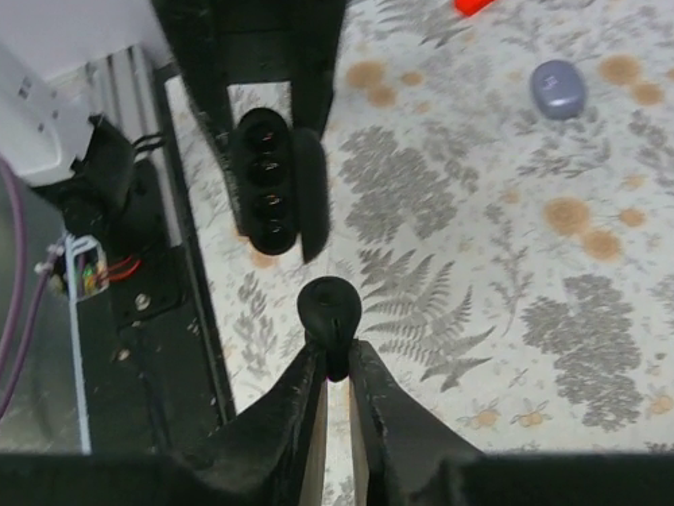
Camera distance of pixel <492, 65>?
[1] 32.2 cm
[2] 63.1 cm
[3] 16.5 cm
[2]
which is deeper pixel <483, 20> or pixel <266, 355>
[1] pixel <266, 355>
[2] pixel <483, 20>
[2]
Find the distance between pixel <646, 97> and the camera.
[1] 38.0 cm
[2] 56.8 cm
[2]
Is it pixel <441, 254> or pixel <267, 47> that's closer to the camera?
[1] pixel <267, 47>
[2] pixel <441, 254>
[1]
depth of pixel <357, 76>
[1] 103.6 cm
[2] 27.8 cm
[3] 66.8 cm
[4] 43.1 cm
[3]
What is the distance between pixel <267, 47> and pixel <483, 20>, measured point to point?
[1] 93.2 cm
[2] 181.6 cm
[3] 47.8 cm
[3]
